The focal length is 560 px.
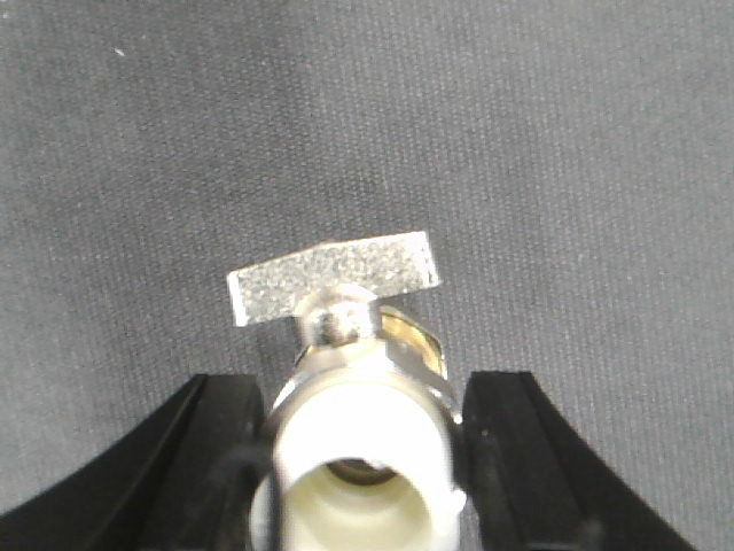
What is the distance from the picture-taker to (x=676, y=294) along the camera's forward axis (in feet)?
0.537

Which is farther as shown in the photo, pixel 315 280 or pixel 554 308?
pixel 554 308

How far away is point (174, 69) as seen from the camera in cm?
16.0

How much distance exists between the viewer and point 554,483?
0.076 metres

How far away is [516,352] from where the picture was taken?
167 mm

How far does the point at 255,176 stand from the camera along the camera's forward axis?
0.166 metres

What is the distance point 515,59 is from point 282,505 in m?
0.126

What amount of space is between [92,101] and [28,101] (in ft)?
0.062

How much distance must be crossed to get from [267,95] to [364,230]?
4.7 cm

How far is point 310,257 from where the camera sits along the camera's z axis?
0.140 metres

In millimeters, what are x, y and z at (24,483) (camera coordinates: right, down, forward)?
(-102, 72, 178)

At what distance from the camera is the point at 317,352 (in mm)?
111

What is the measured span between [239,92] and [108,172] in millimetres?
45

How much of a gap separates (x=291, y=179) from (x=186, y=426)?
0.294ft

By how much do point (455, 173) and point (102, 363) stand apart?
117 mm

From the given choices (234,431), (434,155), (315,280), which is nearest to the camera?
(234,431)

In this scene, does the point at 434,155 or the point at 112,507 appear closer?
the point at 112,507

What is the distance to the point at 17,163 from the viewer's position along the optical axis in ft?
0.542

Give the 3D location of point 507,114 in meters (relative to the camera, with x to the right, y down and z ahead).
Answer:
(0.043, -0.038, 0.159)

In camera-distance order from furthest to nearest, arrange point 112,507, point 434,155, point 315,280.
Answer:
point 434,155 → point 315,280 → point 112,507

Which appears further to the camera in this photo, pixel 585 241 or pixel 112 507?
pixel 585 241

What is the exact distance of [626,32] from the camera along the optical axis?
15.6 centimetres

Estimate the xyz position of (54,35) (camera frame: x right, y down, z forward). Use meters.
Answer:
(-0.084, -0.060, 0.160)
